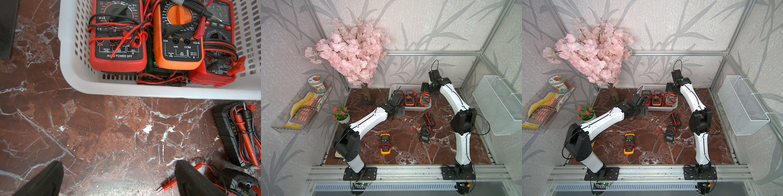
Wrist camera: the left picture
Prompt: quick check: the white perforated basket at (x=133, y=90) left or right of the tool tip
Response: Right, judging by the image.

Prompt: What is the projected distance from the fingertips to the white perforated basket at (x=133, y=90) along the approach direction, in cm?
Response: The white perforated basket at (x=133, y=90) is 7.1 centimeters ahead.

